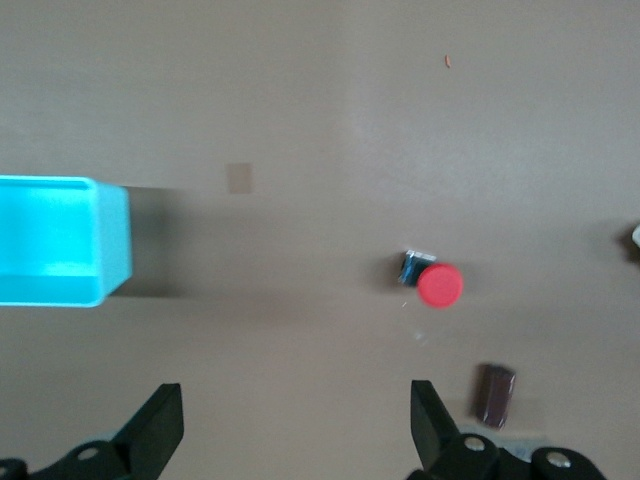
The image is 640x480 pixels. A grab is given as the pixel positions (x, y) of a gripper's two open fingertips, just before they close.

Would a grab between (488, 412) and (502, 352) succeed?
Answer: No

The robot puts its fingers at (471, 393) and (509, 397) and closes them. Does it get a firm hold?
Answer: Yes

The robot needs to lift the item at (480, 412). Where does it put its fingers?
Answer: [[458, 407], [522, 389]]

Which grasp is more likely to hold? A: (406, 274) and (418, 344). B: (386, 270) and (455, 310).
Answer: B

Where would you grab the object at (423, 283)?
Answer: [[408, 300], [452, 253]]

